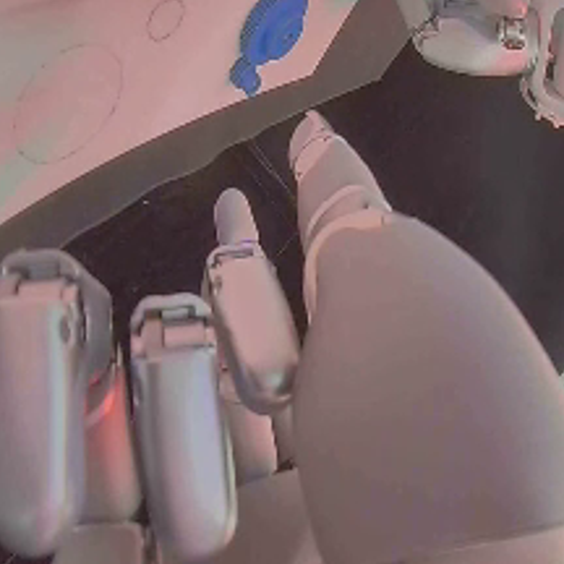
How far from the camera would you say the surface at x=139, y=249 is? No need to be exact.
79 cm
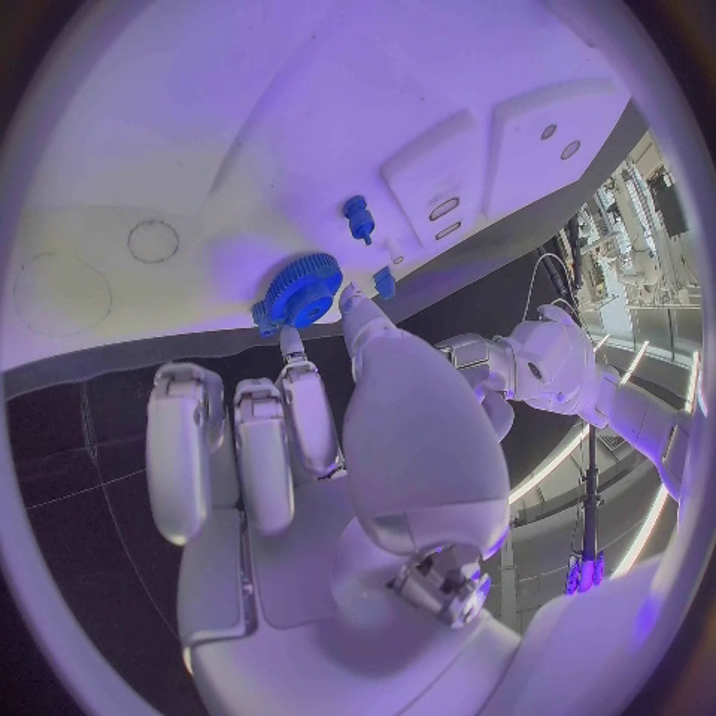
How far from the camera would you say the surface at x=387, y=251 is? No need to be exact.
17 cm
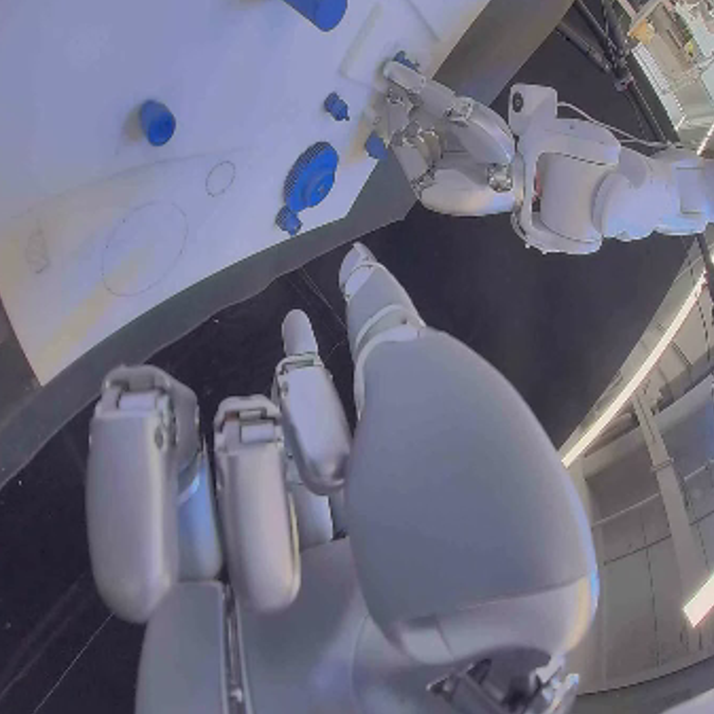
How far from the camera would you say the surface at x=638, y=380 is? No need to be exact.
153 cm
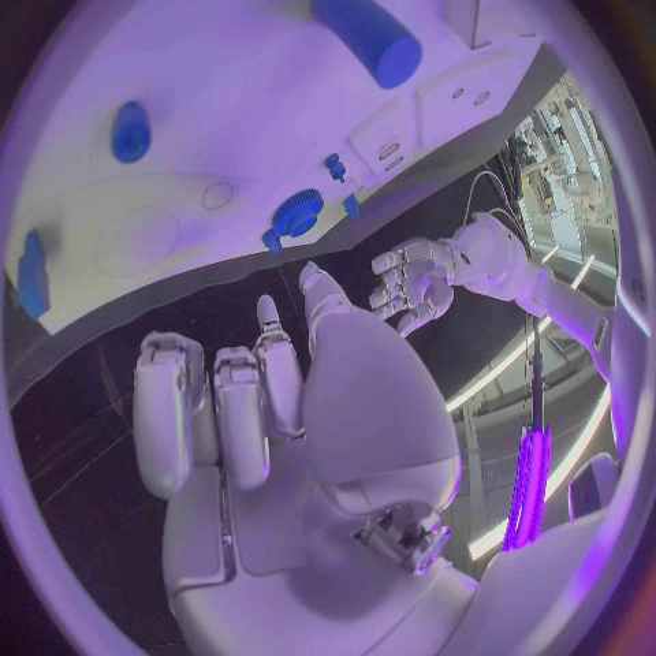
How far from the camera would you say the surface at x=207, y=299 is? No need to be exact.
66 cm
